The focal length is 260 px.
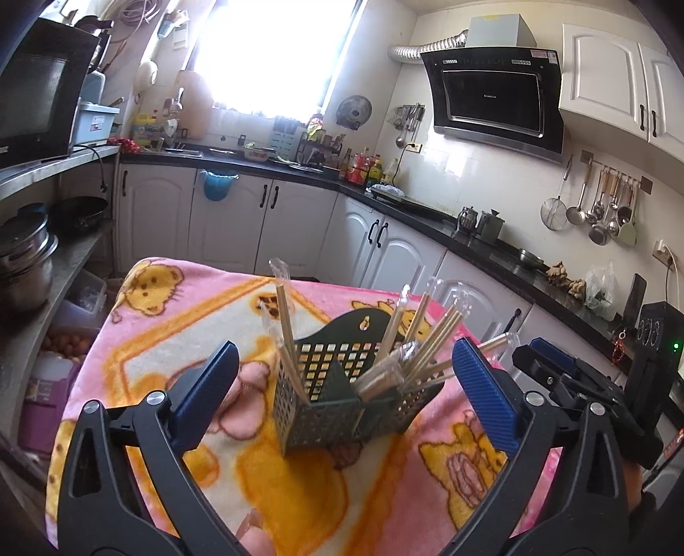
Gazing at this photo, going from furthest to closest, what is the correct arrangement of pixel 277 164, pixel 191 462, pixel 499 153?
pixel 277 164
pixel 499 153
pixel 191 462

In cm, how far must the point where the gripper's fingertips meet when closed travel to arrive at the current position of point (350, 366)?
19.0

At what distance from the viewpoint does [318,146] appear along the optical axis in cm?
177.0

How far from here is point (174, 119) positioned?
3.579ft

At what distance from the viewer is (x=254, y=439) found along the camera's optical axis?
9.70 inches

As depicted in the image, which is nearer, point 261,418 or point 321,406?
point 321,406

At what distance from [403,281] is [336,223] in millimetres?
620

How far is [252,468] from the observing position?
0.21 m

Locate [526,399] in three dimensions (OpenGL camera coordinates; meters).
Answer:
(0.061, -0.042, -0.064)

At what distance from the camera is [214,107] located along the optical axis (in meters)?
1.39

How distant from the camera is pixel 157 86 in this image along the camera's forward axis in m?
1.04

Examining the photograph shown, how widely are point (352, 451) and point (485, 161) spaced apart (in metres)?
1.58

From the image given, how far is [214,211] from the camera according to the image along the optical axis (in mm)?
1214

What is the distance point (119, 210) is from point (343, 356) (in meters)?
1.33

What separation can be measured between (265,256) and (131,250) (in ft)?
2.60

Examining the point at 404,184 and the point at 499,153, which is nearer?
the point at 499,153

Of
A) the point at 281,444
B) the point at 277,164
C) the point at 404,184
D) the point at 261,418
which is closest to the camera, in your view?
the point at 281,444

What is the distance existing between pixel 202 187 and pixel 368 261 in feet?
3.01

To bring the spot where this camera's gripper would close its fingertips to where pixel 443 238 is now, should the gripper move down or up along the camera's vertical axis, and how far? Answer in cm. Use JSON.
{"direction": "up", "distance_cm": 16.5}

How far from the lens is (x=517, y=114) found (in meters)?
0.94

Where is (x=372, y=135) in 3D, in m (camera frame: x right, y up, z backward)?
(0.265, 1.148, -1.993)

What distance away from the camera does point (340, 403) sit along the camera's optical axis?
21.6 centimetres

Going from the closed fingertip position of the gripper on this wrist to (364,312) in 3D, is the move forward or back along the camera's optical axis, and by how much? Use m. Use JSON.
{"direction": "forward", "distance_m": 0.142}

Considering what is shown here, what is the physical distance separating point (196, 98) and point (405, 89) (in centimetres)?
162.1

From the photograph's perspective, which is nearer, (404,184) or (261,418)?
(261,418)

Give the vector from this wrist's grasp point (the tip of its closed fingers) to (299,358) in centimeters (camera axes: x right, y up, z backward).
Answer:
(-4.4, -5.5, -13.6)

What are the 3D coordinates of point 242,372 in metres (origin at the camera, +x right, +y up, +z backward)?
(-0.135, -0.135, -0.323)
